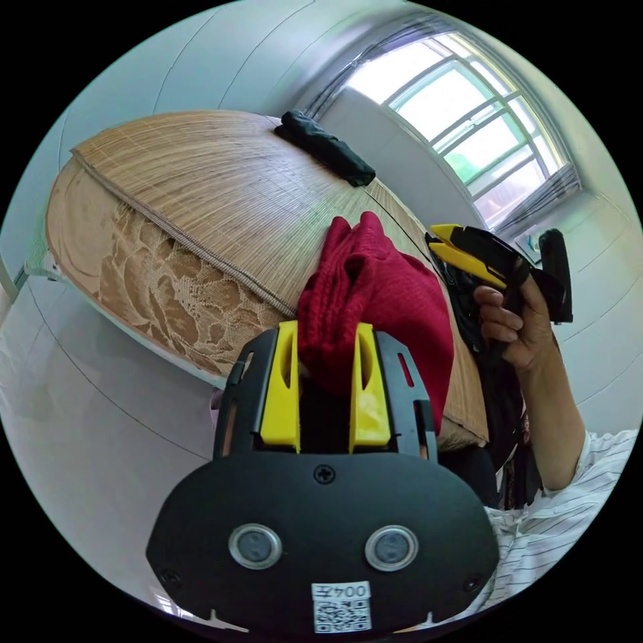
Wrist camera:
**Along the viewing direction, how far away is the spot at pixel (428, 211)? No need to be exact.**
Roughly 225 centimeters.

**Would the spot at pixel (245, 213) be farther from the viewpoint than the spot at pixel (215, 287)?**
Yes.

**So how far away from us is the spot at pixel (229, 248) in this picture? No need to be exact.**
Roughly 23 centimeters.

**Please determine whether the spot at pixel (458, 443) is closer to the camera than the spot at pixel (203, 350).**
No.

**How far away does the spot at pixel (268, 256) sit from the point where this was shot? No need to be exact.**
Roughly 26 centimeters.

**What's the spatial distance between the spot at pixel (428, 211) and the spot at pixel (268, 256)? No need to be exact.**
Roughly 300 centimeters.

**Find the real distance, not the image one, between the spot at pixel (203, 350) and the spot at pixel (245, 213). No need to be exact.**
Roughly 23 centimeters.

